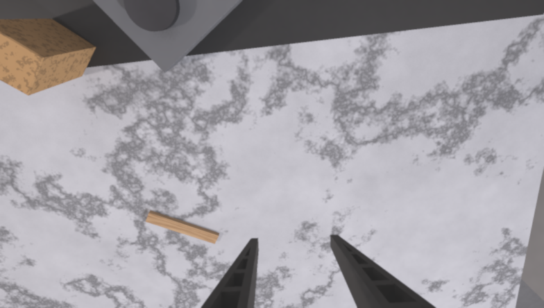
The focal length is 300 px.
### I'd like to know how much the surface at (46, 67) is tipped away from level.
about 90 degrees

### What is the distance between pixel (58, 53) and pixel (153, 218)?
about 7.1 in

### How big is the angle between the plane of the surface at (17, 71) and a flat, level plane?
about 0 degrees

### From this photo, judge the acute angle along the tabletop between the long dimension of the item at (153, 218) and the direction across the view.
about 26 degrees

